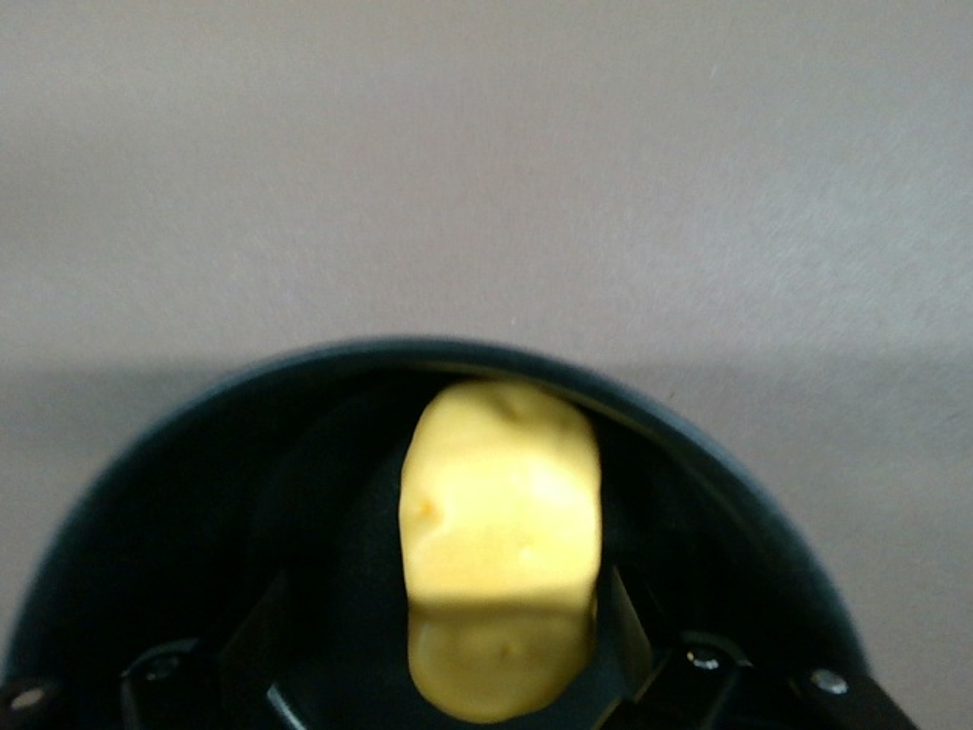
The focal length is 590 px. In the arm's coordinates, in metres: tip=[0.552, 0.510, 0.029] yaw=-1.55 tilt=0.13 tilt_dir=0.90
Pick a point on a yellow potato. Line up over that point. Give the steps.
Yellow potato: pixel (499, 525)
Where the gripper would land: (451, 581)
Offset right in the picture ≈ 0.015 m
Offset up in the picture ≈ 0.022 m
Picture right, in the arm's axes = (cos(yaw), sin(yaw)) = (cos(-1.55), sin(-1.55)) = (0.021, -1.000)
Picture up, in the arm's axes = (-sin(yaw), cos(yaw)) = (1.000, 0.021)
Move = offset right * picture right + offset up * picture up = 0.015 * (0.021, -1.000) + 0.022 * (1.000, 0.021) = (0.022, -0.015) m
Goal = tip + move = (0.552, 0.510) + (0.022, -0.015) = (0.574, 0.495) m
Length of the move = sqrt(0.022^2 + (-0.015)^2) = 0.027 m
Lined up before the move (within 0.02 m)? 0.027 >= 0.02, so no
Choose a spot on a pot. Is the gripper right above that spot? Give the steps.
Pot: pixel (183, 502)
Where the gripper would land: (451, 581)
Offset right in the picture ≈ -0.067 m
Offset up in the picture ≈ 0.026 m
Picture right, in the arm's axes = (cos(yaw), sin(yaw)) = (cos(-1.55), sin(-1.55)) = (0.021, -1.000)
Picture up, in the arm's axes = (-sin(yaw), cos(yaw)) = (1.000, 0.021)
Move = offset right * picture right + offset up * picture up = -0.067 * (0.021, -1.000) + 0.026 * (1.000, 0.021) = (0.025, 0.068) m
Goal = tip + move = (0.552, 0.510) + (0.025, 0.068) = (0.577, 0.578) m
Length of the move = sqrt(0.025^2 + 0.068^2) = 0.072 m
Lined up (within 0.02 m)? 0.072 >= 0.02, so no
